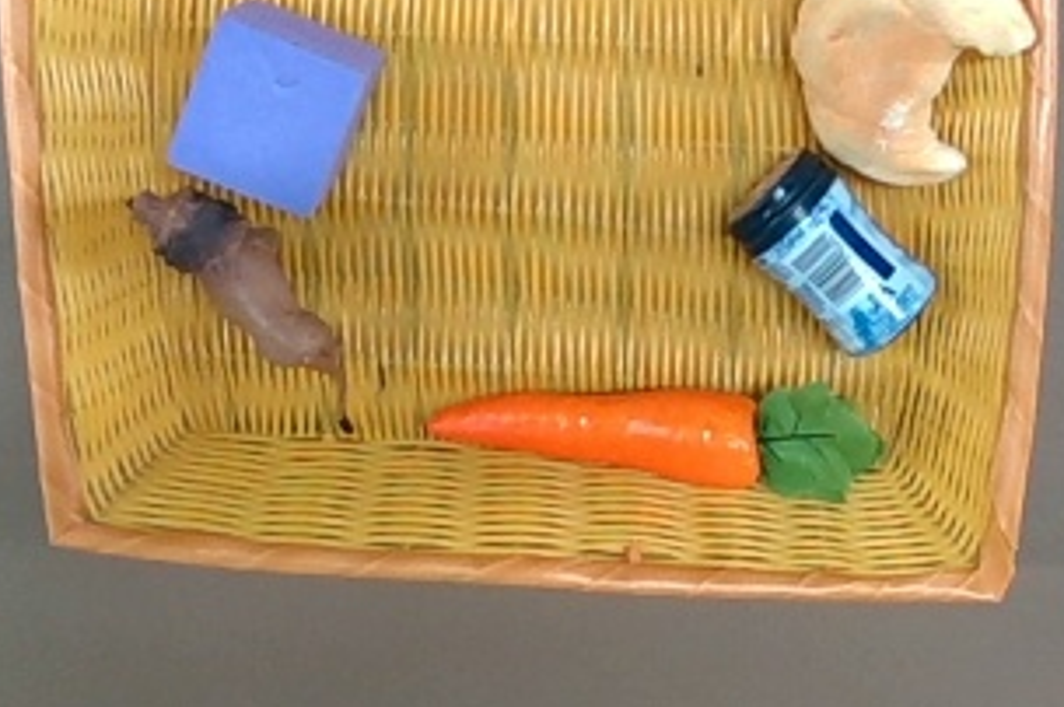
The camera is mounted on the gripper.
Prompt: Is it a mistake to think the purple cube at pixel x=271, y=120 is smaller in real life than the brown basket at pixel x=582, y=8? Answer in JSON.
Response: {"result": "no"}

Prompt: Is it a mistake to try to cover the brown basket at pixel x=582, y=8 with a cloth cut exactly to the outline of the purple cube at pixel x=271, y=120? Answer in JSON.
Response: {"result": "yes"}

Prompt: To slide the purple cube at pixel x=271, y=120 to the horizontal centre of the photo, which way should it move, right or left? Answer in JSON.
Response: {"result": "right"}

